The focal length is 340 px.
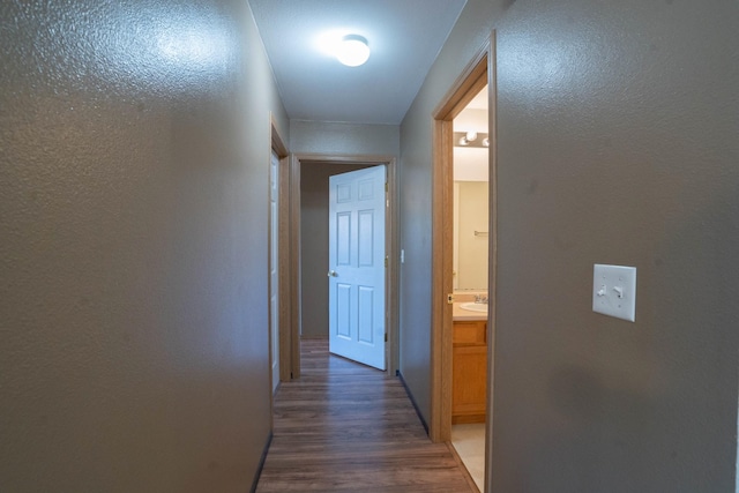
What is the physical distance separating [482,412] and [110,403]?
2278 millimetres

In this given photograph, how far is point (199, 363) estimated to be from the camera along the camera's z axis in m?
1.04

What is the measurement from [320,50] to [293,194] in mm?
1349

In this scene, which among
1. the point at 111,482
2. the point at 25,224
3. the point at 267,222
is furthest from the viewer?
the point at 267,222

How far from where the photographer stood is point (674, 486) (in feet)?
2.05

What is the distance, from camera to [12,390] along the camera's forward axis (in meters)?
0.44

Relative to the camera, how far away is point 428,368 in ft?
7.27

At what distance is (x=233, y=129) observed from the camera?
1415 millimetres

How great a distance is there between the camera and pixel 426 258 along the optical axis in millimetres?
2270

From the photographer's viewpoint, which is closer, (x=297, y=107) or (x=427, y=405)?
(x=427, y=405)

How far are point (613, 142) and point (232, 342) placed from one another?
4.61 ft

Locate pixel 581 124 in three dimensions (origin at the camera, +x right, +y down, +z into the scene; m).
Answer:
(0.53, -0.31, 0.85)

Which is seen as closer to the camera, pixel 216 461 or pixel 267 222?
pixel 216 461

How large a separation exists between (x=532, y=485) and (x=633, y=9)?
129 centimetres

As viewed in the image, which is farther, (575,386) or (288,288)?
(288,288)

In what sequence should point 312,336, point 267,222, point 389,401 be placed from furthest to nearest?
point 312,336
point 389,401
point 267,222

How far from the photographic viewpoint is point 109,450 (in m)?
0.63

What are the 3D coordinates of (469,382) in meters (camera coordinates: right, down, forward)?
(0.68, 0.92, 2.30)

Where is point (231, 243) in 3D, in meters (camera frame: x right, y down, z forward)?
(-0.57, -0.01, 1.41)

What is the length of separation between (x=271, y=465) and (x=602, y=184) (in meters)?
2.11

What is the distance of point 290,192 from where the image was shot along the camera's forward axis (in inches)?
121

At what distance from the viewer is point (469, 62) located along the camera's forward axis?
155cm

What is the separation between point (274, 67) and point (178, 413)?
6.76 ft
